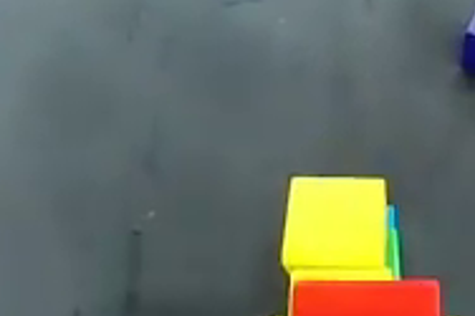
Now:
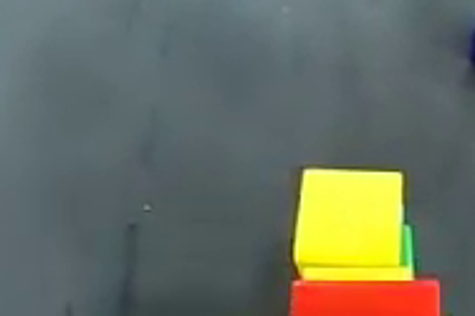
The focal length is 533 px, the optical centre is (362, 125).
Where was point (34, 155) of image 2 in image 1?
[39, 166]
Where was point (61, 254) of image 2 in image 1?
[67, 260]
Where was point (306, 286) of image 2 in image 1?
moved
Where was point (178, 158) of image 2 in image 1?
[177, 166]
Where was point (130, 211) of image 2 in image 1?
[132, 218]
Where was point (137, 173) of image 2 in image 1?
[139, 181]
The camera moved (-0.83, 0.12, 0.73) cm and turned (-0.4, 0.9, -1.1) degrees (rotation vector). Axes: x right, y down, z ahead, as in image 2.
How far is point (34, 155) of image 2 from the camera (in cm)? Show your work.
In image 1: (39, 166)
Lens distortion: too large to triangulate
Depth by eye ≈ 27.2 cm
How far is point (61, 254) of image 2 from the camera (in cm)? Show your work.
In image 1: (67, 260)
Lens distortion: too large to triangulate
Depth by eye ≈ 24.0 cm
